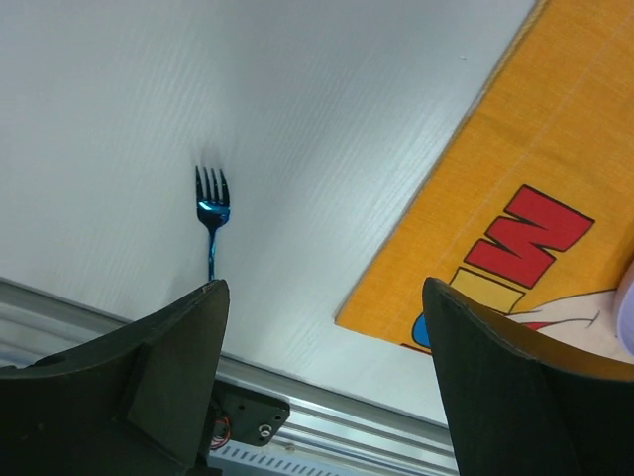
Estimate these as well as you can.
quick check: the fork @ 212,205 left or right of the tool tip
Left
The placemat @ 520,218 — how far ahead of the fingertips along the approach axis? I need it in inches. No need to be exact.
5 in
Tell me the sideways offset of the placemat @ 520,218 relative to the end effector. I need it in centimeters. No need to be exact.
Right by 15 cm
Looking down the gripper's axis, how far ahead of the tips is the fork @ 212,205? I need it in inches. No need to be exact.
5 in
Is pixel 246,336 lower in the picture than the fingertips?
Yes
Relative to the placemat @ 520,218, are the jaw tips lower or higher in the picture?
Lower
